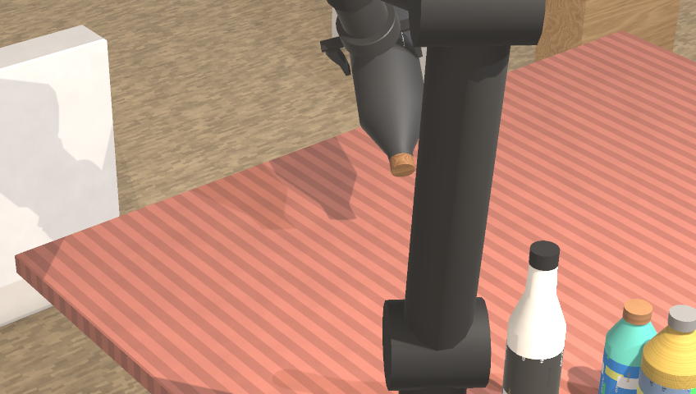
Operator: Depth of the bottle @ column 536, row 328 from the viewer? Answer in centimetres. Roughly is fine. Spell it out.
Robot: one hundred forty-nine centimetres
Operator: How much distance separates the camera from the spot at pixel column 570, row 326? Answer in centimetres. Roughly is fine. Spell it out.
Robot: one hundred seventy-five centimetres
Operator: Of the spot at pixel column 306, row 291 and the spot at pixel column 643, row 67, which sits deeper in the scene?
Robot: the spot at pixel column 643, row 67
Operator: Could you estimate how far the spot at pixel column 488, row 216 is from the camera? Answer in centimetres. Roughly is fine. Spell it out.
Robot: one hundred ninety-seven centimetres
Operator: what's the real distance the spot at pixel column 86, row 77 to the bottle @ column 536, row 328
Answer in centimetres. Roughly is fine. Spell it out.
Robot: one hundred fifty-one centimetres
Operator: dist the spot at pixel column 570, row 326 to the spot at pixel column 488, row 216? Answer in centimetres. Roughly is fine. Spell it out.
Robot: twenty-six centimetres
